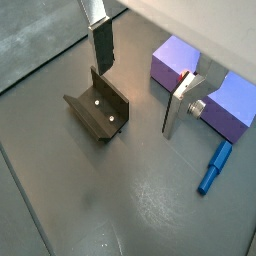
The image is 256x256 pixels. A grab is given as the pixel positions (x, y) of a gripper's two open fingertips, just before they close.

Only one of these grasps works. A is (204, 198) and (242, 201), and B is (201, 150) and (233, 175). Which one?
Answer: B

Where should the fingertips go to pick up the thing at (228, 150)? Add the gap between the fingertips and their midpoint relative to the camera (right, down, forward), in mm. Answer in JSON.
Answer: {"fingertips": [[203, 158], [224, 179]], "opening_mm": 45, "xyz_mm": [172, 60, 303]}

